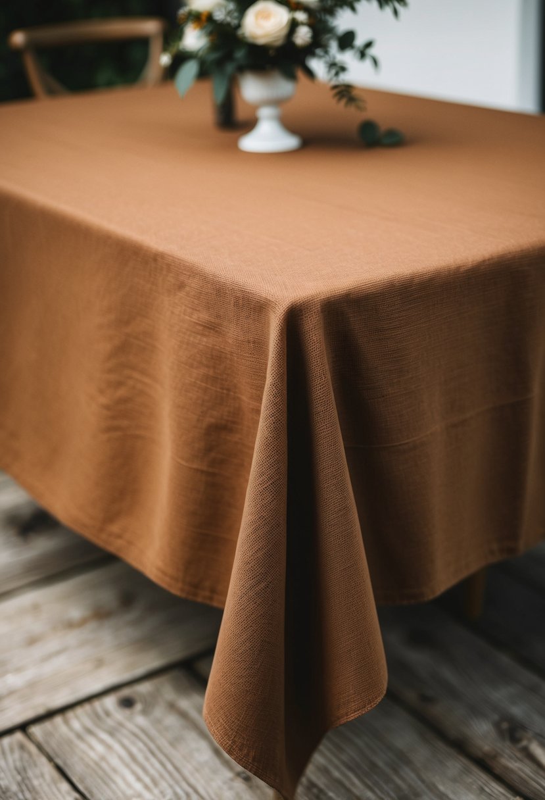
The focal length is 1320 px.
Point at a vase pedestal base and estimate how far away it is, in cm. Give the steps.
Pixel: (269, 133)
Edge pixels: (241, 136), (300, 136)
Apparent size = 300 - 241 = 59 px
Physical size ≈ 10.3 cm
Distance from the camera = focal length · physical size / apparent size = 1320 · 10.3 / 59 = 230.4 cm
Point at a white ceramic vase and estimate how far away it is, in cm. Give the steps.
Pixel: (267, 111)
Edge pixels: (263, 71), (271, 152)
Apparent size = √((271 - 263)² + (152 - 71)²) = 81 px
Physical size ≈ 14.3 cm
Distance from the camera = focal length · physical size / apparent size = 1320 · 14.3 / 81 = 233.0 cm
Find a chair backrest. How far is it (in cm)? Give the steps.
Pixel: (82, 36)
Edge pixels: (14, 49), (162, 36)
Apparent size = √((162 - 14)² + (49 - 36)²) = 149 px
Physical size ≈ 36.9 cm
Distance from the camera = focal length · physical size / apparent size = 1320 · 36.9 / 149 = 326.9 cm
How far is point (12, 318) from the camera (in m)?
2.18
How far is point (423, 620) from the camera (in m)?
2.26
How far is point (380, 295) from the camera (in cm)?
170.0
